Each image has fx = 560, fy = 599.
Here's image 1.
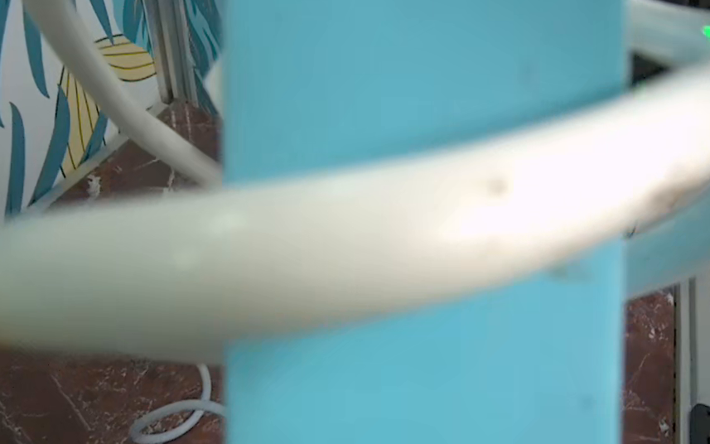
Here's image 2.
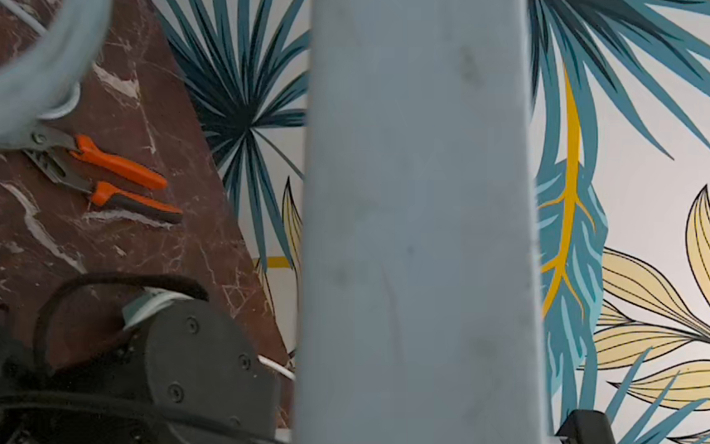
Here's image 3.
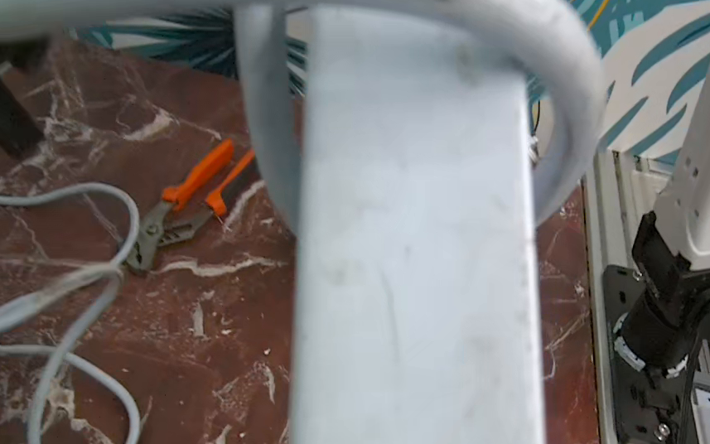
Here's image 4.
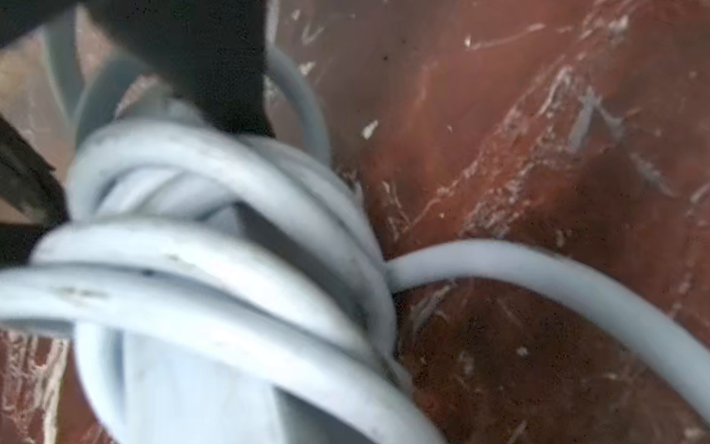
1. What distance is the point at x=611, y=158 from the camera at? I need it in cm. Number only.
11.1
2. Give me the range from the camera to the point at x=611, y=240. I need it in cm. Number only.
10.6
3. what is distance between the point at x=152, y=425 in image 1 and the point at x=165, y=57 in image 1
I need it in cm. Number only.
51.0
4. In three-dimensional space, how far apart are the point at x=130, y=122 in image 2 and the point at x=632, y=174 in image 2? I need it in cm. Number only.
58.3
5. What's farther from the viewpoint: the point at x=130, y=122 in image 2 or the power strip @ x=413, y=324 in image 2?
point at x=130, y=122 in image 2
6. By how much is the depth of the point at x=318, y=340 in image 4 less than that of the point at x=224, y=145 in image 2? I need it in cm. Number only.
76.3
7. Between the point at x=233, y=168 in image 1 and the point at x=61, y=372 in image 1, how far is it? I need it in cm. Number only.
53.9
